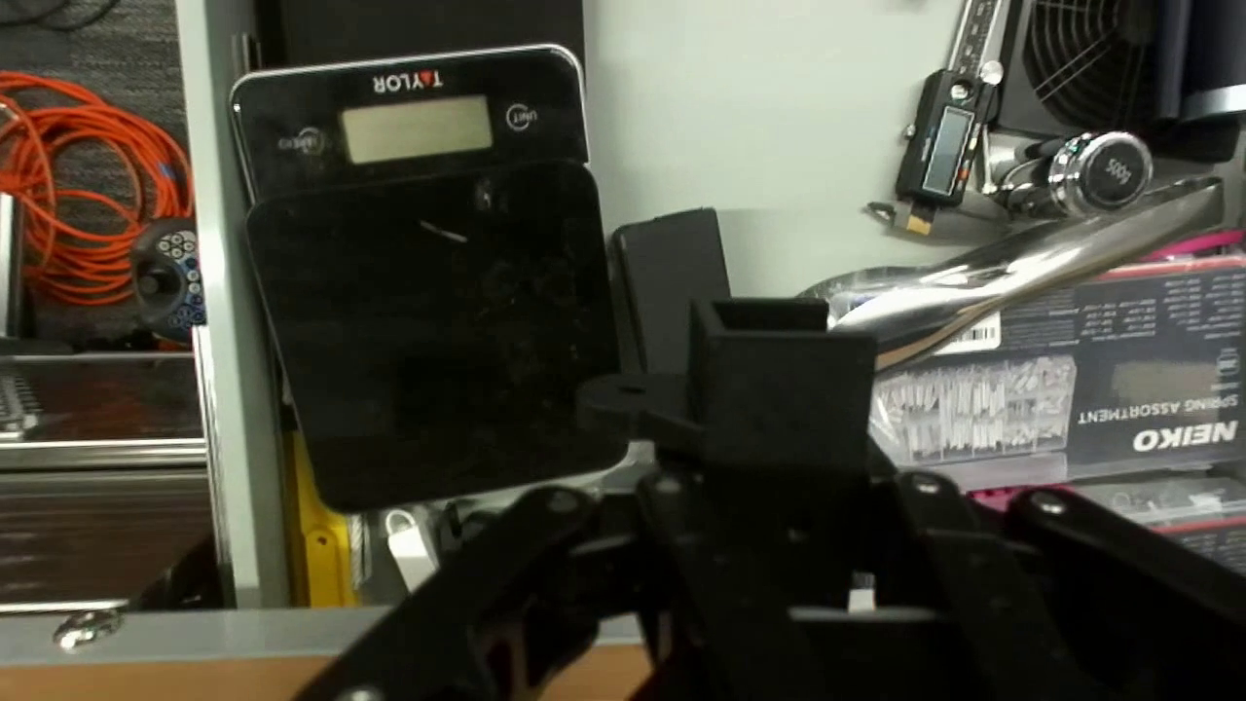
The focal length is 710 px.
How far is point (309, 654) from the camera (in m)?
0.263
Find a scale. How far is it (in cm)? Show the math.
Position in the image: (425, 239)
Edge pixels: (401, 59), (459, 495)
Size in the image = sqrt((459 - 401)**2 + (495 - 59)**2) = 440 px
Real size ~ 19.7 cm
Distance = focal length * real size / size in the image = 710 * 19.7 / 440 = 31.8 cm
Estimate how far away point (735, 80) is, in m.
0.351
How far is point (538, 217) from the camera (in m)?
0.313
